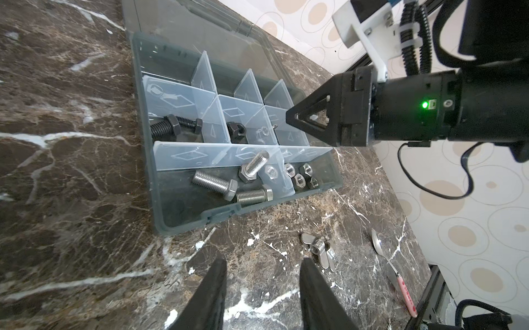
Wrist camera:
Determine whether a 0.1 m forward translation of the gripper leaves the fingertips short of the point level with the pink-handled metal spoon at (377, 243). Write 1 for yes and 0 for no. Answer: 1
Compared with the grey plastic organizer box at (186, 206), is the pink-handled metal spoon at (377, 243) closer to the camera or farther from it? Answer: farther
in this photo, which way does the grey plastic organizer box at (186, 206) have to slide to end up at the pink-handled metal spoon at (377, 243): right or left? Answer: right
